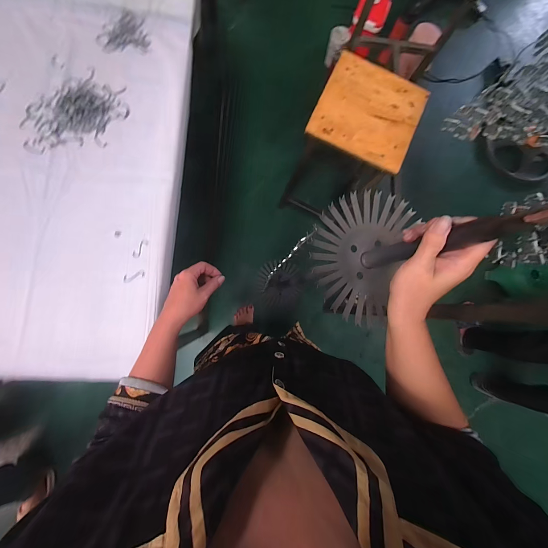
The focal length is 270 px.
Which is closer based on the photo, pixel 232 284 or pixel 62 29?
pixel 62 29

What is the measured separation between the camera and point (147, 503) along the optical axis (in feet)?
0.658

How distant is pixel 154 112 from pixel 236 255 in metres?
0.788

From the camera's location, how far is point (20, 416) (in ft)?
3.891

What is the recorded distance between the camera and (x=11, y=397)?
1.161m

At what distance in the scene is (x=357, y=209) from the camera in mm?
428

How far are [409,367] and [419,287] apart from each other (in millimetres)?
109

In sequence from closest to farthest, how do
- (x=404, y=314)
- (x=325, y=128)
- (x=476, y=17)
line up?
(x=404, y=314), (x=325, y=128), (x=476, y=17)

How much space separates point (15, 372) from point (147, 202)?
0.382 meters

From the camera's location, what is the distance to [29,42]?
0.578m

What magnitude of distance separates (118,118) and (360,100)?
2.173ft

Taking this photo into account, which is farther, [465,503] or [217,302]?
[217,302]

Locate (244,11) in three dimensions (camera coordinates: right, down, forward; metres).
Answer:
(-0.163, -1.466, 1.522)

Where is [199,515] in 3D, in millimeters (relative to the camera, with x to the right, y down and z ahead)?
(-46, 150, 169)

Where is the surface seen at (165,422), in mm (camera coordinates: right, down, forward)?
(-107, 146, 269)

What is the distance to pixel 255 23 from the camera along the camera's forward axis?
1541 mm

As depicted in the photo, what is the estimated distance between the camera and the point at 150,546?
162 mm

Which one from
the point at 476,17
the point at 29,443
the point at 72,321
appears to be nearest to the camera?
the point at 72,321

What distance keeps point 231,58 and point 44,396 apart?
201.3 cm

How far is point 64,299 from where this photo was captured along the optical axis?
507 millimetres

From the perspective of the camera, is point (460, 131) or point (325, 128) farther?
point (325, 128)

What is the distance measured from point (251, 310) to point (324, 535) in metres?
1.163

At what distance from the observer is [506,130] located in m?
0.616
